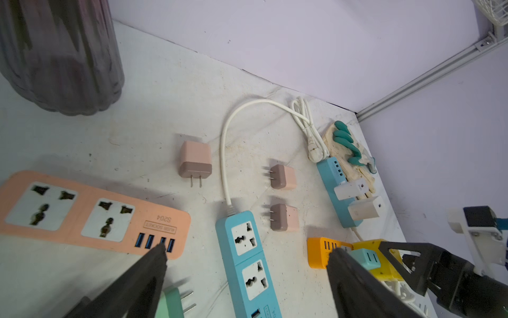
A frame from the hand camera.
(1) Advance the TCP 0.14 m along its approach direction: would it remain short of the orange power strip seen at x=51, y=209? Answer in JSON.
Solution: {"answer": false}
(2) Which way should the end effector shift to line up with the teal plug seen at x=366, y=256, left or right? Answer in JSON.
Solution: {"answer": "right"}
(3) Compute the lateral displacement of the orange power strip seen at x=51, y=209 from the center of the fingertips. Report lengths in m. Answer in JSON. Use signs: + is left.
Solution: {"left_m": 0.175}
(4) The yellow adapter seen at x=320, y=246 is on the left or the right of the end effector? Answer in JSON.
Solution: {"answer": "right"}
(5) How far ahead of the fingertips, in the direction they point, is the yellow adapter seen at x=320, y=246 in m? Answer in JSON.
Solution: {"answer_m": 0.156}
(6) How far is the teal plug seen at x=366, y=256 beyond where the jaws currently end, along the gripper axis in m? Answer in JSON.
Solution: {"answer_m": 0.140}
